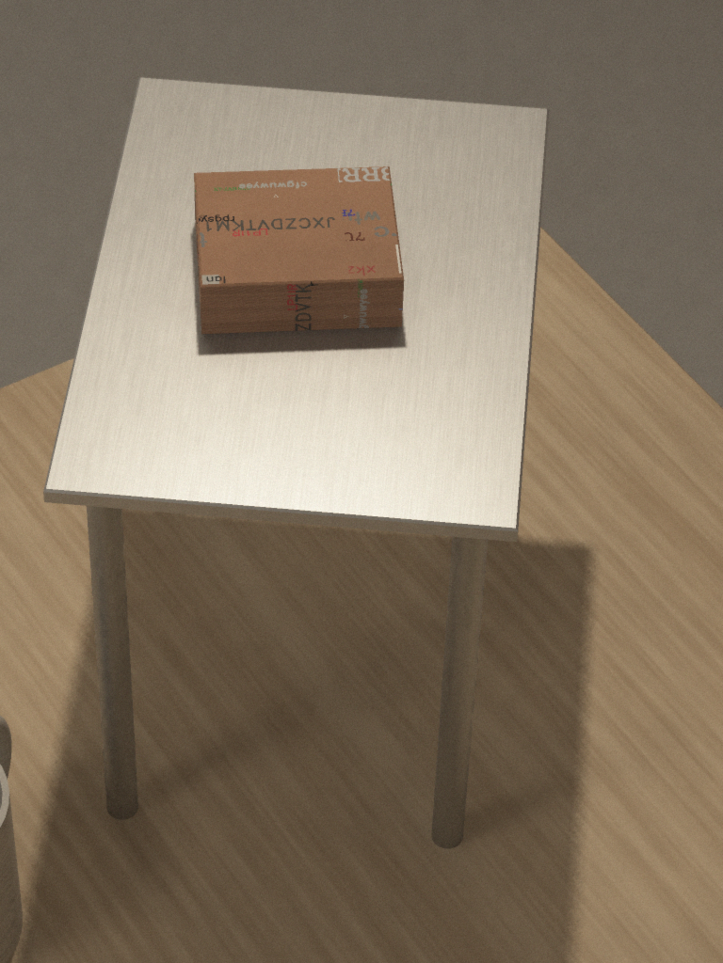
**Question:** What's the depth to the box near (297, 250)?
**Answer:** The depth is 120 cm.

**Question:** I'm wondering how far the box near (297, 250) is from the spot at pixel (89, 261).
**Answer:** I get 152 cm.

**Question:** whether the spot at pixel (74, 508) is farther from the viewer than the spot at pixel (13, 899)
**Answer:** Yes.

**Question:** What's the distance from my viewpoint to the spot at pixel (89, 261)?
**Answer:** I'd estimate 270 cm.

**Question:** How much is the distance from the spot at pixel (13, 899) to the spot at pixel (74, 508)?
**Answer:** Around 27 cm.

